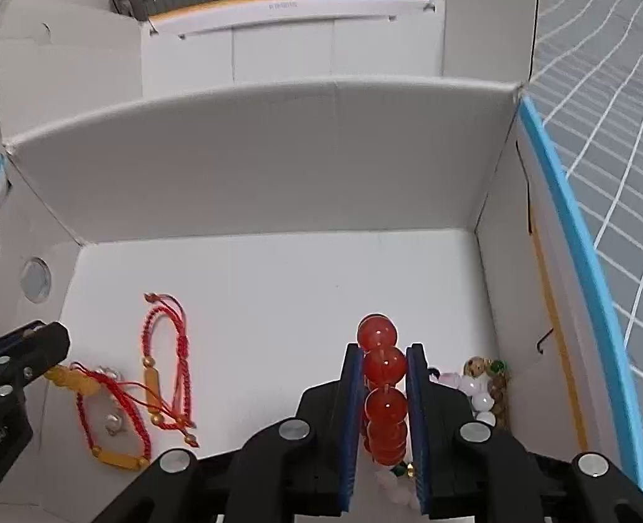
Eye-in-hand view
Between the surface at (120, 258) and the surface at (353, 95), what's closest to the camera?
The surface at (353, 95)
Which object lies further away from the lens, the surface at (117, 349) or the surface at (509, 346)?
The surface at (117, 349)
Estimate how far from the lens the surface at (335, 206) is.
Approximately 25 cm
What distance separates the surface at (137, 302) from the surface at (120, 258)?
Approximately 5 cm
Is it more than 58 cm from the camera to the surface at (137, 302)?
Nope
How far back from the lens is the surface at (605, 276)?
Approximately 22 cm
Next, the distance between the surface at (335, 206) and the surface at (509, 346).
Approximately 14 cm
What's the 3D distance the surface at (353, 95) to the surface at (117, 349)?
Approximately 22 cm
